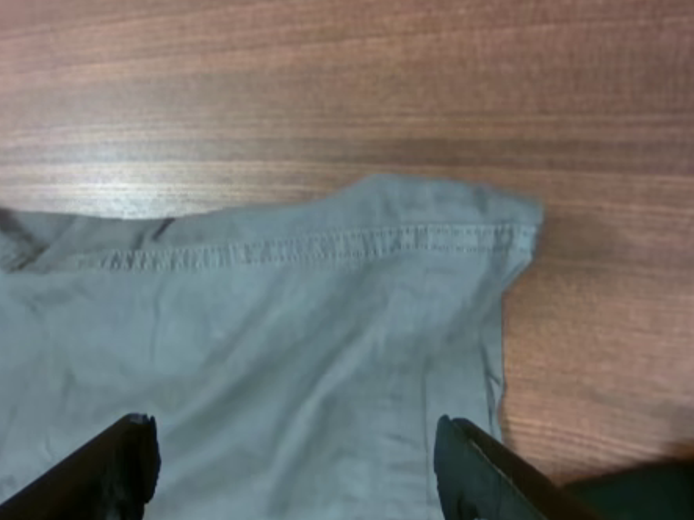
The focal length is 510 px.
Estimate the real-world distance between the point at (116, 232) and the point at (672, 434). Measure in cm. A straight line from the point at (116, 232) to the point at (672, 434) would be 28.9 cm long.
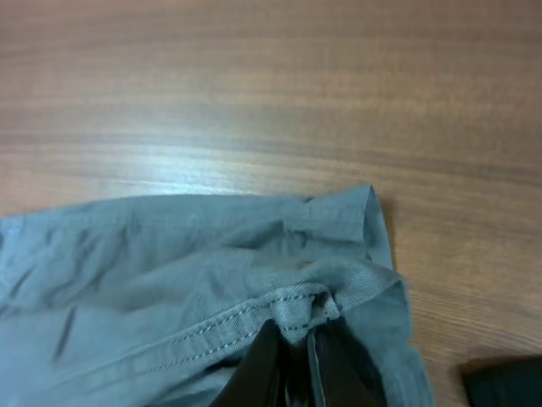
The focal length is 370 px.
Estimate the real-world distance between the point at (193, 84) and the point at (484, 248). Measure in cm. A straight line from the point at (193, 84) to the point at (484, 248) would be 34.2 cm long.
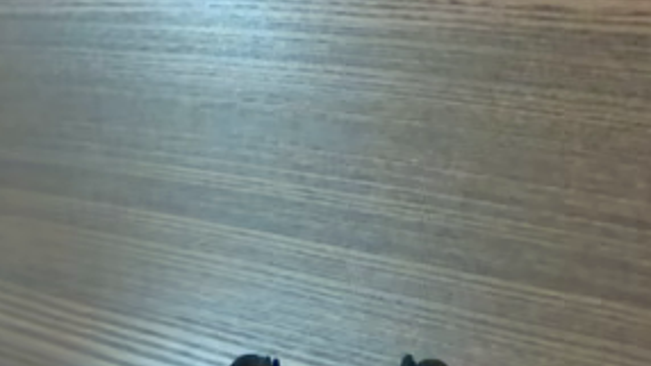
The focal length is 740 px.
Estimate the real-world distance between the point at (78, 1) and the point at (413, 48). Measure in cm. A straight line from the point at (78, 1) to the point at (413, 48) would be 14.7 cm long.
